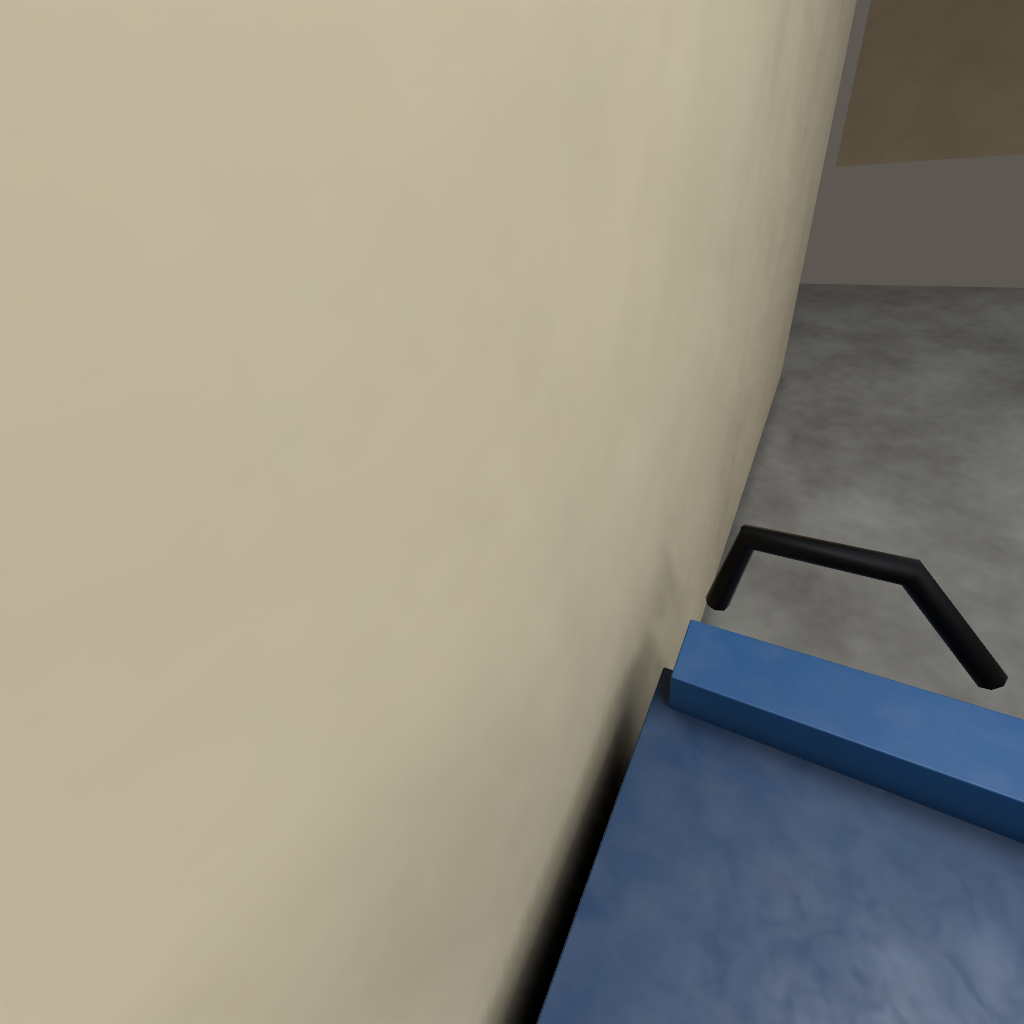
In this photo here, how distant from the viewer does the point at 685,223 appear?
1.457ft

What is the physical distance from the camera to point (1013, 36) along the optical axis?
3502 millimetres

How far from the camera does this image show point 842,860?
47.2 cm

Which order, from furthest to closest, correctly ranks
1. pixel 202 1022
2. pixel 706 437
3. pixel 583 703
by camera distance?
pixel 706 437 > pixel 583 703 > pixel 202 1022

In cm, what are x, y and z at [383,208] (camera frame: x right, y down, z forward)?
(-3.9, -9.1, 15.7)

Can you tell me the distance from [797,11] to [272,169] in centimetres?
91.7

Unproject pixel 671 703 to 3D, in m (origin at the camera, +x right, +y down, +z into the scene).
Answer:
(0.180, 0.216, 0.588)

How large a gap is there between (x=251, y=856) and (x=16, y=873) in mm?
70

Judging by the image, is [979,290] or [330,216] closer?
[330,216]

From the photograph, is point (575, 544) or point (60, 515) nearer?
point (60, 515)

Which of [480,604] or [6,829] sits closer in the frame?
[6,829]

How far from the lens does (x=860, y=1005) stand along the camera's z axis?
1.329ft

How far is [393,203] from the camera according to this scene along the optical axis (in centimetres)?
16.0

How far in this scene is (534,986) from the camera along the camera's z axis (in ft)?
1.90

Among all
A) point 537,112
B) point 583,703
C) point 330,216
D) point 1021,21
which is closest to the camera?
point 330,216

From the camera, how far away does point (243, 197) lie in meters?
0.12

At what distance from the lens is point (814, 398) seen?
206.5 cm

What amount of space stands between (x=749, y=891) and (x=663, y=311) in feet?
1.70

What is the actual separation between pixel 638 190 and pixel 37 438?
348mm

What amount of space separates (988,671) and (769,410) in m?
1.74

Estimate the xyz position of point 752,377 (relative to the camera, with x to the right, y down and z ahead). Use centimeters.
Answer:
(55.7, -31.2, 120.9)

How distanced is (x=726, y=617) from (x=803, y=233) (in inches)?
47.30

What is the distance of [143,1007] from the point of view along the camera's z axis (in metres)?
0.14
